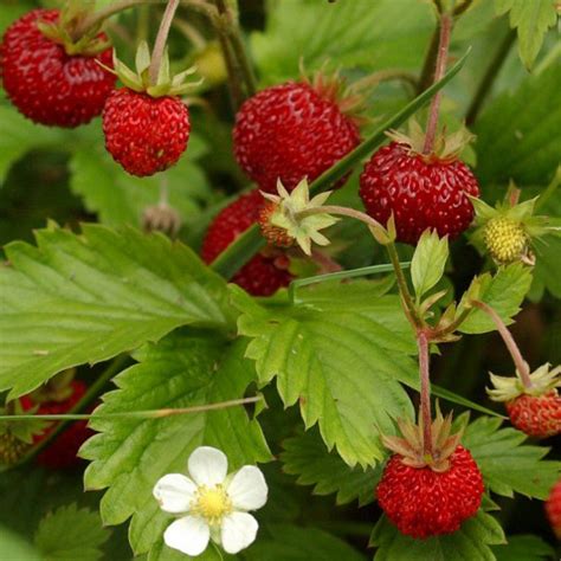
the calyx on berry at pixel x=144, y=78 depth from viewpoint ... 205 mm
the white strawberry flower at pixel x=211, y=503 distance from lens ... 202 mm
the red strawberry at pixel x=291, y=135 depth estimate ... 224 mm
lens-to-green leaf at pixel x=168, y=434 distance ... 213 mm
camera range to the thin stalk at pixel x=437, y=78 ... 213 mm
